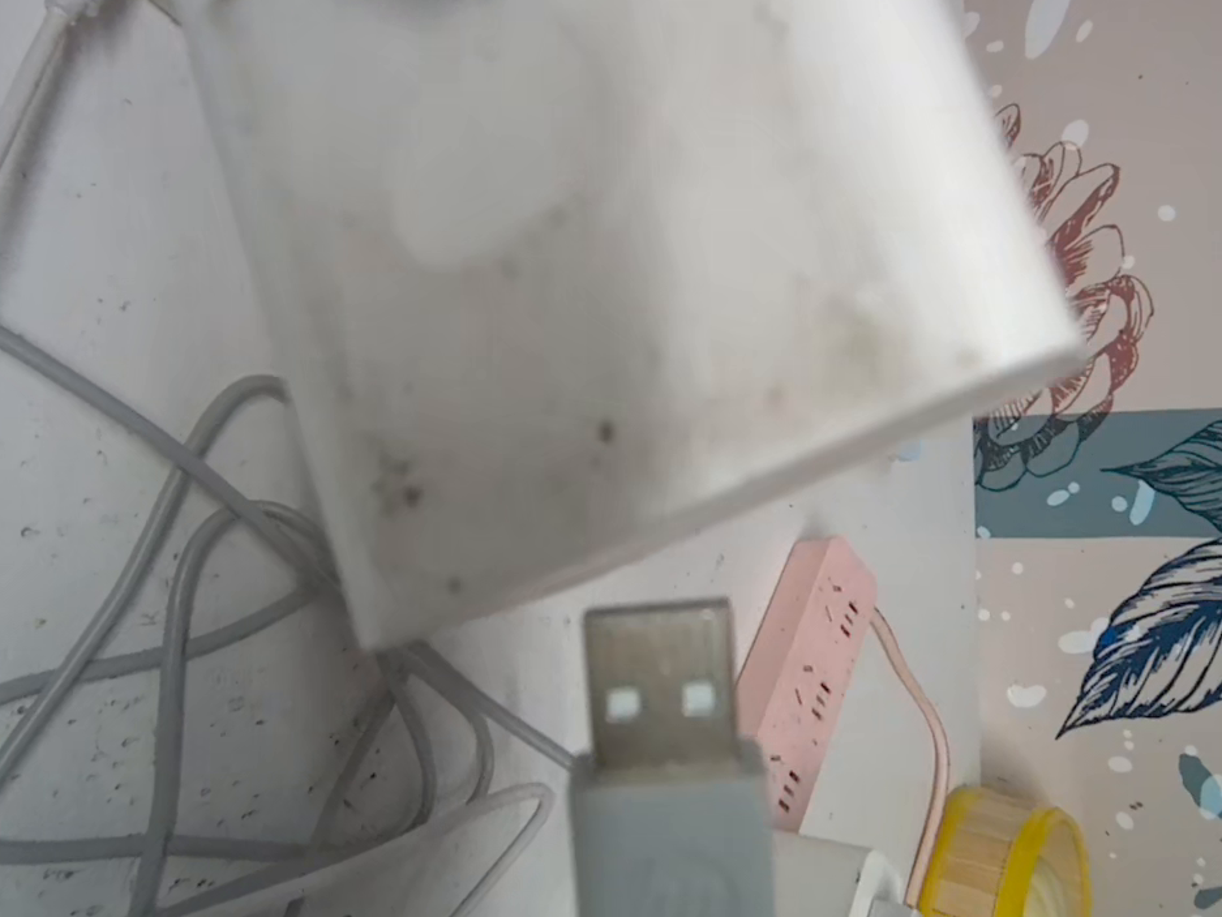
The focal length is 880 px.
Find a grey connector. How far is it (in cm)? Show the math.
Pixel: (673, 832)
Edge pixels: (575, 865), (770, 852)
Span in the image = sqrt((770 - 575)^2 + (865 - 852)^2) = 195 px
Physical span: about 1.5 cm
Depth = focal length * physical span / span in the image = 880 * 1.5 / 195 = 6.8 cm
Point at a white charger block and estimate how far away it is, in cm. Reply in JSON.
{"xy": [830, 875], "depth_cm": 32.8}
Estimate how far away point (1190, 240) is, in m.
0.601
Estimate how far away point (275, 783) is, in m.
0.240
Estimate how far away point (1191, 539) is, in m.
0.610
